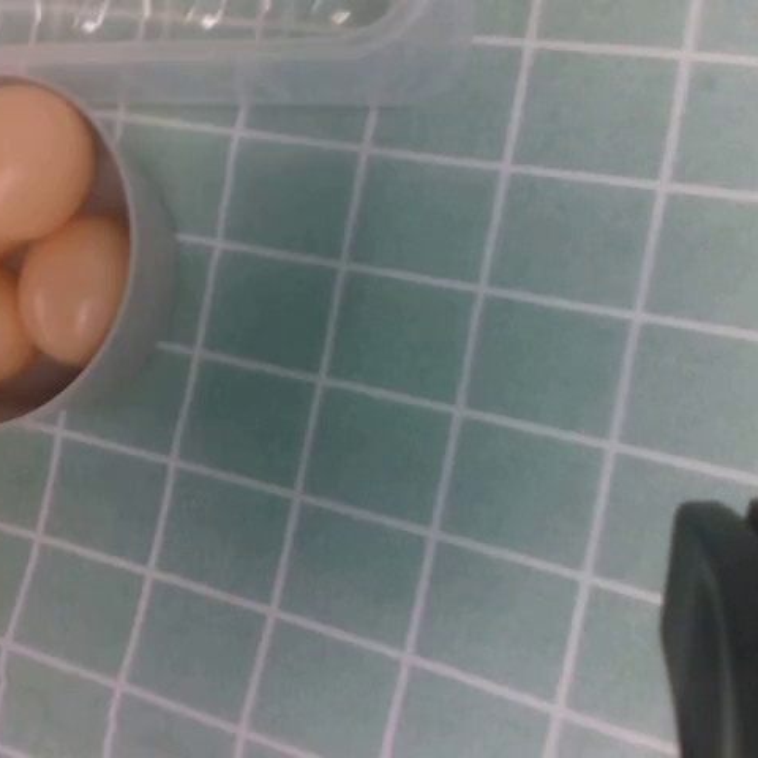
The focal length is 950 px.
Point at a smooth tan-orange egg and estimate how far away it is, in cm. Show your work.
Pixel: (71, 285)
Opposite edges: (53, 357), (88, 216)
Size in pixels = √((88 - 53)² + (357 - 216)²) = 145 px
Actual size ≈ 4.8 cm
Distance from the camera = focal length · actual size / size in pixels = 950 · 4.8 / 145 = 31.4 cm
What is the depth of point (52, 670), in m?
0.34
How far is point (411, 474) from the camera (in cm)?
30.2
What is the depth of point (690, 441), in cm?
27.4
